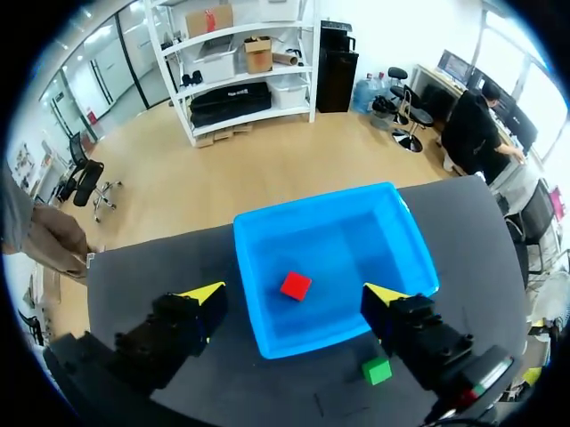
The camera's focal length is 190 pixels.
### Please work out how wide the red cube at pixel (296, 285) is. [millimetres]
About 30 mm

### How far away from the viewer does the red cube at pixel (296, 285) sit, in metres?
About 0.217 m

